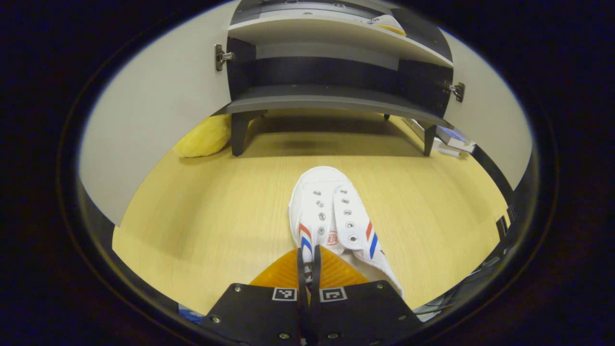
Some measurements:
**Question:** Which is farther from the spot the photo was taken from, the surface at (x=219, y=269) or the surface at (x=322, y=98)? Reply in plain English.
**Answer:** From the camera's viewpoint, the farther of the surface at (x=219, y=269) and the surface at (x=322, y=98) is the surface at (x=322, y=98).

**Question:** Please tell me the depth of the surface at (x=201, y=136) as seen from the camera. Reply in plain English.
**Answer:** The z-distance from the camera to the surface at (x=201, y=136) is 9.1 inches.

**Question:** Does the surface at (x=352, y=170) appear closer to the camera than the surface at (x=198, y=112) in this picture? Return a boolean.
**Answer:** False

